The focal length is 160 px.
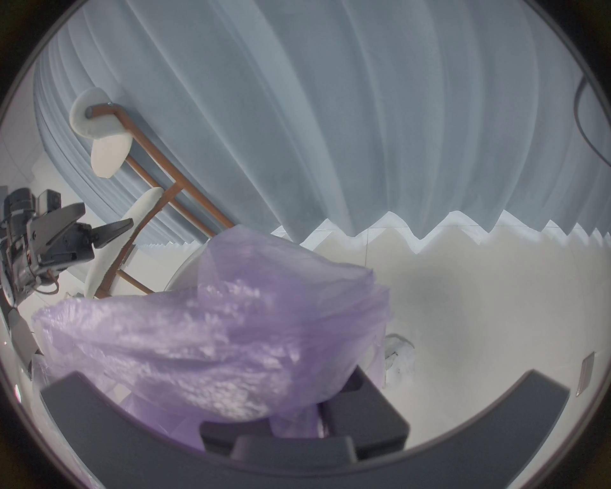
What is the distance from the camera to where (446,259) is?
0.360 m

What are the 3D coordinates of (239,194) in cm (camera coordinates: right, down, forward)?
(-21.9, -16.8, 51.8)

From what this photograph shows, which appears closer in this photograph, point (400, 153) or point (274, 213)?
point (400, 153)

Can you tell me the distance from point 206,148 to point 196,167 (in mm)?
63

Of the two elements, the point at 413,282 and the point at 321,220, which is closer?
the point at 413,282

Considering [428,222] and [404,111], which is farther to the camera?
[428,222]

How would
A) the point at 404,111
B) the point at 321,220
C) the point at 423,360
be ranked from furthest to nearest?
the point at 321,220, the point at 423,360, the point at 404,111

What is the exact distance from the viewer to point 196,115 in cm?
32.3

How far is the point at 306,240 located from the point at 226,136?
1.309 ft

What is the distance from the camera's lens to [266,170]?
1.225 ft

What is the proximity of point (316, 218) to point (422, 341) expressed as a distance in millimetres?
456

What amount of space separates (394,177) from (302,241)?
0.342m

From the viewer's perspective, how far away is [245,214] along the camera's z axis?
0.569m

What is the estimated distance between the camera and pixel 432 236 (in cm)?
41.1

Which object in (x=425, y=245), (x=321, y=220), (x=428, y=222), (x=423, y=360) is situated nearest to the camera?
(x=423, y=360)

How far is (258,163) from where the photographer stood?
355 millimetres

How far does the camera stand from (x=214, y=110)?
0.802 feet

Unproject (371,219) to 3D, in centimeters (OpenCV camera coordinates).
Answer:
(19.7, -7.5, 46.3)

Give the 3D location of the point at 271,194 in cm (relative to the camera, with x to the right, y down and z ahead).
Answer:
(-8.6, -13.2, 41.3)

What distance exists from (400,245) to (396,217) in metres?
0.095

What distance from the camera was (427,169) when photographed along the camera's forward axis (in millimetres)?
248

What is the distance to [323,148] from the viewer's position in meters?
0.278

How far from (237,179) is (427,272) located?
618mm
